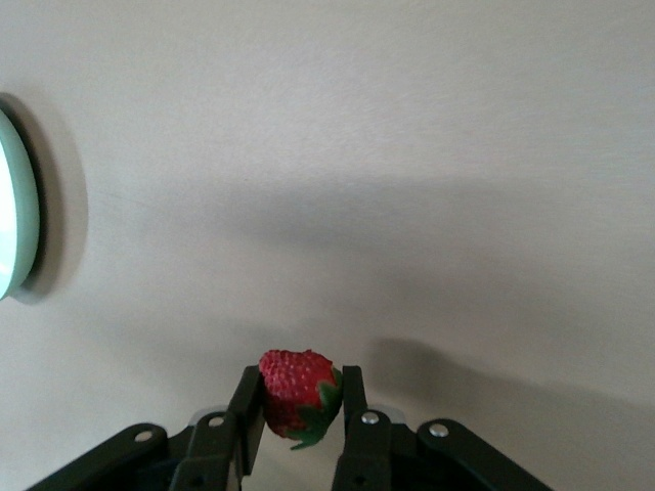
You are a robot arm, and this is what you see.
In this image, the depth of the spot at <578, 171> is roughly 143 millimeters.
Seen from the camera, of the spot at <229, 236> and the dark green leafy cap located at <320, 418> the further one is the spot at <229, 236>.
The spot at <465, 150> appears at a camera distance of 162 millimeters.
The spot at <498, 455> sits 99 millimeters from the camera.
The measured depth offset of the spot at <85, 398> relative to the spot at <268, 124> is 132 millimeters.
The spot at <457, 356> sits 176 millimeters from the camera.
